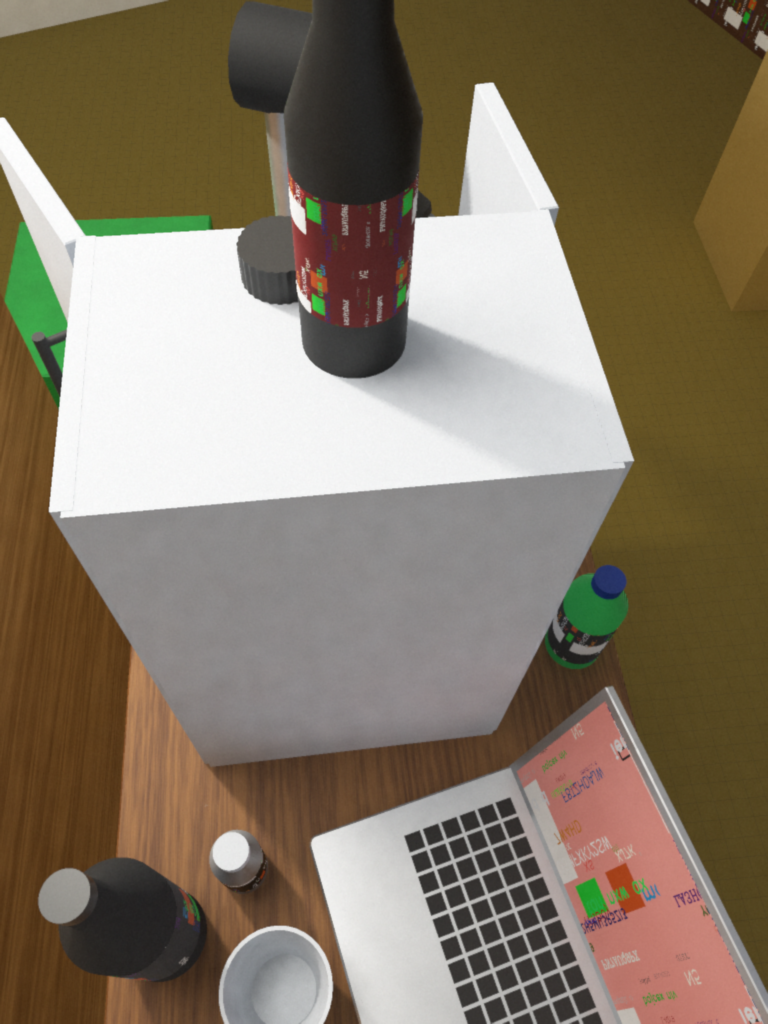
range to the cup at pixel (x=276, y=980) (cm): 72.4
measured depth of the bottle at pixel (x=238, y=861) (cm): 68.6
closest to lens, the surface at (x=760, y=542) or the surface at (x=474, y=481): surface at (x=474, y=481)
